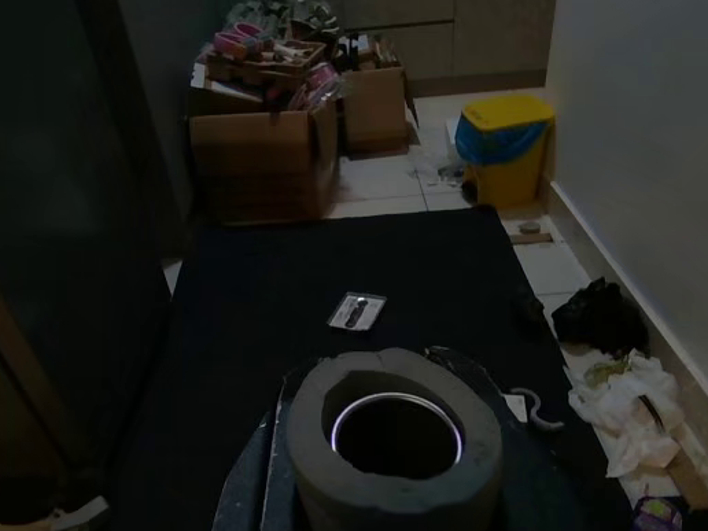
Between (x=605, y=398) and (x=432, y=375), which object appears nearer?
(x=432, y=375)

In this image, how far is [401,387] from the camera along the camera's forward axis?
75 mm

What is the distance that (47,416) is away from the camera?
34.90 inches

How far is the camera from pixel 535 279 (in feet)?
4.57

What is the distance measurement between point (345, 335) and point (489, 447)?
119.3cm

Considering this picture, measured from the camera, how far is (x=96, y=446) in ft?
3.15

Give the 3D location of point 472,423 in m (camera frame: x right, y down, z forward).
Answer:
(0.015, 0.019, 0.069)

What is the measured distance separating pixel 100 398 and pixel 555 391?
0.85m

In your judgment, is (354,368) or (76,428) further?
(76,428)

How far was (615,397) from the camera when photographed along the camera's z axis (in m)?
1.02

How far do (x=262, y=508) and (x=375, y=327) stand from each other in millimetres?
1211

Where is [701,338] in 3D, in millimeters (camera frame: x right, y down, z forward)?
(595, 125, 975)

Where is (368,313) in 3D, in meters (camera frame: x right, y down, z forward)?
(0.034, 0.111, 1.293)

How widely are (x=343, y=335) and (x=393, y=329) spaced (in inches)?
4.38

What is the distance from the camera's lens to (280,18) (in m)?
2.06

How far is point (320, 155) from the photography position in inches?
64.84

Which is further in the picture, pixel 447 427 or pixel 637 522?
pixel 637 522

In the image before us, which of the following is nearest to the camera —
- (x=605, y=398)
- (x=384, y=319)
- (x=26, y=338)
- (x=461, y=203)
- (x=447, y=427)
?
(x=447, y=427)

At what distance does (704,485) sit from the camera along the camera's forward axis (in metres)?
0.90

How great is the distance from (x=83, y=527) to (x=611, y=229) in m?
1.20

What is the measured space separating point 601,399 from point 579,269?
1.502 ft

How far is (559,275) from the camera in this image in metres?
1.40

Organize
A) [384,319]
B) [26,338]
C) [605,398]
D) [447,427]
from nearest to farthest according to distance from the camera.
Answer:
1. [447,427]
2. [26,338]
3. [605,398]
4. [384,319]
